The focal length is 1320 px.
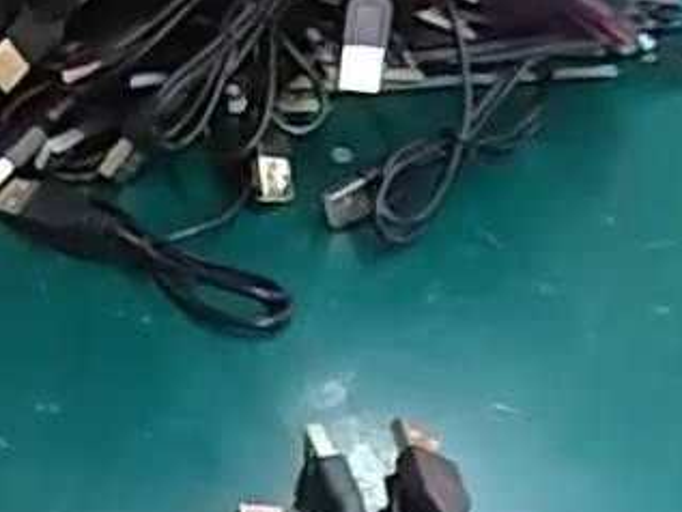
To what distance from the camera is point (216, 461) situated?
1.026ft

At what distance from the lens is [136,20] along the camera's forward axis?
14.50 inches

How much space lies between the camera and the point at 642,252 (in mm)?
375

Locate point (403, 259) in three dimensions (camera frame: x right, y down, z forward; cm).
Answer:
(1.7, 0.1, 36.8)

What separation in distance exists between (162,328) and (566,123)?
160 mm

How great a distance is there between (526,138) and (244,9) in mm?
96

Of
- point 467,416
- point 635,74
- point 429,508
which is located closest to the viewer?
point 429,508

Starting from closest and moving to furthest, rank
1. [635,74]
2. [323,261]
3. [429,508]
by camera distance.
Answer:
1. [429,508]
2. [323,261]
3. [635,74]

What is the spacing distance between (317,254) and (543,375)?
0.073 m

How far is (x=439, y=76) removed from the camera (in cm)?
43.4

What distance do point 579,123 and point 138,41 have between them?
149 mm

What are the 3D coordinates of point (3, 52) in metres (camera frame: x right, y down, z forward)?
(-0.101, -0.061, 0.388)

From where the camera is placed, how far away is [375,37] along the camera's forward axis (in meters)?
0.375

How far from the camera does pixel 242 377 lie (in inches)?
13.11

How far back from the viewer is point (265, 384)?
333 mm

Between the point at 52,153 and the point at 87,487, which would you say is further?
the point at 52,153

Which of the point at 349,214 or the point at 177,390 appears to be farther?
the point at 349,214

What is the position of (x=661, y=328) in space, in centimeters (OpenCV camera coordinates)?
(8.4, 1.9, 35.2)

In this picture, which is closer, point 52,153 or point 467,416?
point 467,416

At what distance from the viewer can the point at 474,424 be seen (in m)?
0.324

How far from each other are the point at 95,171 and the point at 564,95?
156mm

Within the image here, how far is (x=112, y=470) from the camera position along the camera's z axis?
0.307 metres

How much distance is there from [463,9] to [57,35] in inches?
5.00
